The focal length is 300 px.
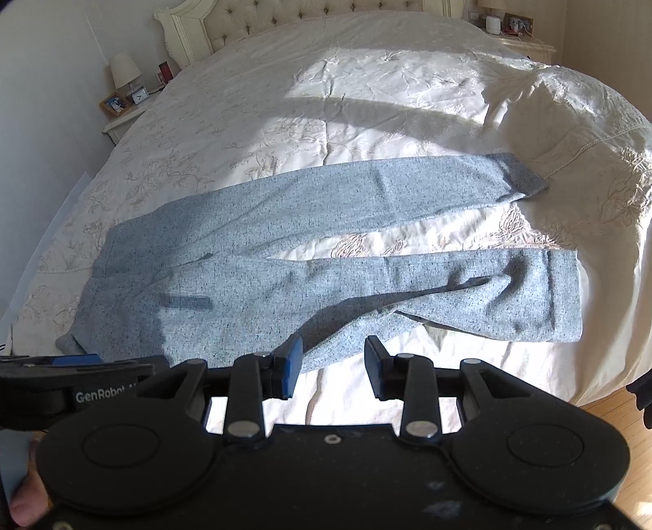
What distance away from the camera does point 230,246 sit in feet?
1.604

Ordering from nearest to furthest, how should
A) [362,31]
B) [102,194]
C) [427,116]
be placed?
[427,116]
[102,194]
[362,31]

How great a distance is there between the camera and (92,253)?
0.563m

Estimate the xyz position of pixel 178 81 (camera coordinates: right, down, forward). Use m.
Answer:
(-0.886, -1.071, 1.322)

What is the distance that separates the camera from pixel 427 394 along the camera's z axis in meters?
0.071

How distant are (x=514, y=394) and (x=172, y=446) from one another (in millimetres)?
83

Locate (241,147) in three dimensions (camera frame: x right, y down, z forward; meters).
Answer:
(-0.222, -0.295, 0.671)

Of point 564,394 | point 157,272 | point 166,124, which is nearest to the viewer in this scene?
point 564,394

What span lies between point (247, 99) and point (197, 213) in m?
0.568

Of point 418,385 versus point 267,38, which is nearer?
point 418,385

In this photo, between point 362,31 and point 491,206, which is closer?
point 491,206

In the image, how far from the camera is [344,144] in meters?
0.605

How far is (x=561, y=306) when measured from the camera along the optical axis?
0.321 meters

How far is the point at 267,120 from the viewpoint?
736 mm

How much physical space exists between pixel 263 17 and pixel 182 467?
83.97 inches

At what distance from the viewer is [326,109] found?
71.5 cm

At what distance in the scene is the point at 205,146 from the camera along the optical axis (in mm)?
721

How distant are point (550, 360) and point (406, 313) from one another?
8.80 inches

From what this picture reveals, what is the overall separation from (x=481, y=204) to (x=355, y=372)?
1.069 ft

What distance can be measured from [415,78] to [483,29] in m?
1.347

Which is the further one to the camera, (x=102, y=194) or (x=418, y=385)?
(x=102, y=194)

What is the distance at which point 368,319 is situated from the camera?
0.335m

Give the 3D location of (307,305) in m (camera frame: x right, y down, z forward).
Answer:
(-0.035, 0.048, 0.404)
